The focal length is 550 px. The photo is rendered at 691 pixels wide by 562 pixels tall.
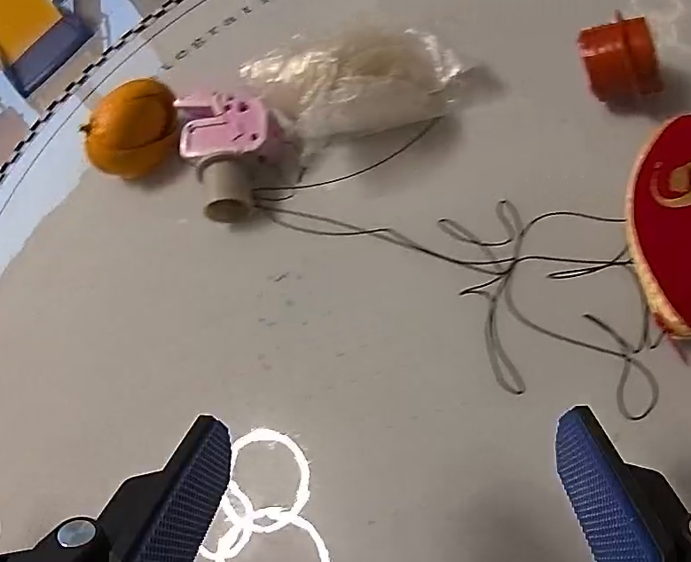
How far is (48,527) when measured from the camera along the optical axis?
0.211 m

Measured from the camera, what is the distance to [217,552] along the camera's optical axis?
7.05 inches

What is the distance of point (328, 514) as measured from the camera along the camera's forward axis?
0.569ft

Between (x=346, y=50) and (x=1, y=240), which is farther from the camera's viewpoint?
(x=1, y=240)

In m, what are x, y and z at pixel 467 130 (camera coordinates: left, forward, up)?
(-0.055, 0.238, 0.069)

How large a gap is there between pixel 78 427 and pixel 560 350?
0.707 feet

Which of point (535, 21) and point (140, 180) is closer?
point (535, 21)

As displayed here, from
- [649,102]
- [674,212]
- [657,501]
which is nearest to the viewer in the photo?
[657,501]

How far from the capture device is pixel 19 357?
0.908ft

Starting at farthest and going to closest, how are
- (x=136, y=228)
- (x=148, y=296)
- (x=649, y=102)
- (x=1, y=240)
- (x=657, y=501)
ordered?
(x=1, y=240) → (x=136, y=228) → (x=148, y=296) → (x=649, y=102) → (x=657, y=501)

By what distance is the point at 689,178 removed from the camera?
5.92 inches

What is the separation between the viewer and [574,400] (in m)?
0.163

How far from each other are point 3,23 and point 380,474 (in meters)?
2.570

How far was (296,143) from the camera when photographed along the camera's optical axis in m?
0.275

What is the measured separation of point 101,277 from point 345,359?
160 mm

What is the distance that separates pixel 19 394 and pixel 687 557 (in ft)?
1.006

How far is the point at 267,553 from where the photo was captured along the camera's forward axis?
17.3 centimetres

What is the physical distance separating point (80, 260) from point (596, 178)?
0.909 ft

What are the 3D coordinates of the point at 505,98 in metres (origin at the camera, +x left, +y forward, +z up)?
(-0.074, 0.241, 0.087)

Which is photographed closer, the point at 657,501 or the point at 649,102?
the point at 657,501

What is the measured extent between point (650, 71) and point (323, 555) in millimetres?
220

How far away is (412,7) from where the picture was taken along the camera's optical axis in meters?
0.308

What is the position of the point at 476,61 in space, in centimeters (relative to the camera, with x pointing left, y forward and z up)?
(-6.6, 26.2, 11.4)
